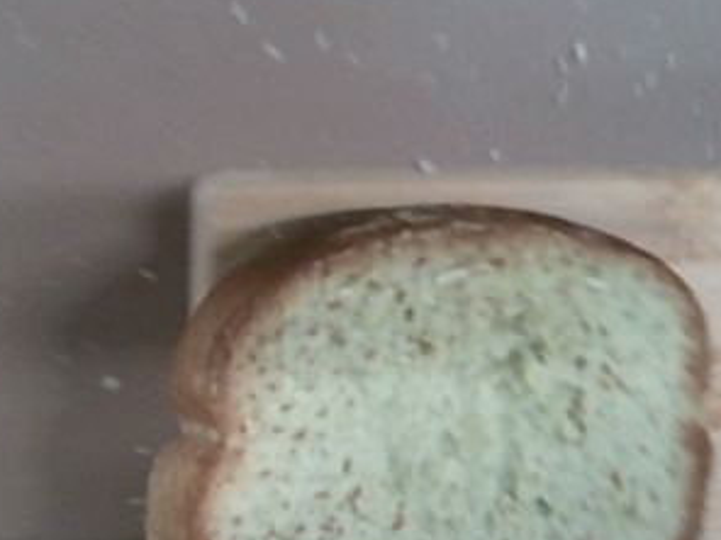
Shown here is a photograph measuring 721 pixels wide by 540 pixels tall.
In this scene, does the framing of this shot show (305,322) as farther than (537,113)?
No

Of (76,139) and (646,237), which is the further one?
(646,237)

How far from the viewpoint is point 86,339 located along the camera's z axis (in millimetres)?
175

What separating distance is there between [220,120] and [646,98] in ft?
0.293

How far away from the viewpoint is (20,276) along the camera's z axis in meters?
0.169

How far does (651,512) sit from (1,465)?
12.8 cm

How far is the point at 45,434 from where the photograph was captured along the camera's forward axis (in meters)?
0.176

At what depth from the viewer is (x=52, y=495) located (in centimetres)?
17.9

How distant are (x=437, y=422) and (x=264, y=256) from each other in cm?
4.5

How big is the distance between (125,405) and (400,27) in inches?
3.53

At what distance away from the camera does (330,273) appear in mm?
169

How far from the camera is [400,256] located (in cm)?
17.2

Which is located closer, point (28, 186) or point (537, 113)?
point (28, 186)

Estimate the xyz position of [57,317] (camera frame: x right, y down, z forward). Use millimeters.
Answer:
(-57, 9, 172)

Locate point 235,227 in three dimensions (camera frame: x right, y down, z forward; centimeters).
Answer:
(-2.3, -0.8, 17.0)

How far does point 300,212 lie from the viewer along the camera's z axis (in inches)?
6.77

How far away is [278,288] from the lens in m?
0.168

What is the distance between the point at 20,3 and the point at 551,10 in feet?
0.330

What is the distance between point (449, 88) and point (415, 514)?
0.271ft

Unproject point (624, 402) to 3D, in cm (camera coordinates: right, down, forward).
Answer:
(5.1, 2.6, 18.6)

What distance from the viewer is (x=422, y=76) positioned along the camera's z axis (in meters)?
0.185
